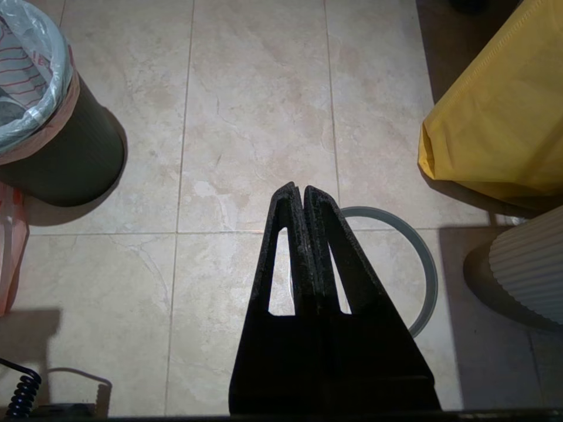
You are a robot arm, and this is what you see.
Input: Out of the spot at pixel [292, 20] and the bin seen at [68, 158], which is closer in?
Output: The bin seen at [68, 158].
